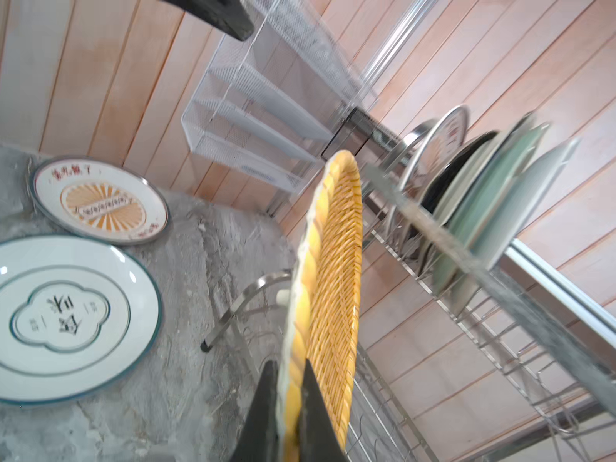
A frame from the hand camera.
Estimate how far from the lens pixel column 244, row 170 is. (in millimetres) ~576 mm
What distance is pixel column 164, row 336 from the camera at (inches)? ~13 in
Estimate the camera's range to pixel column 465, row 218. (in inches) ~9 in
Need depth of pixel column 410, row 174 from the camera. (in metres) ~0.27 m
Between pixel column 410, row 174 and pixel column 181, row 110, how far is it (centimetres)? ~51 cm
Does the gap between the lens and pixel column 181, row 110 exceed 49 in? No
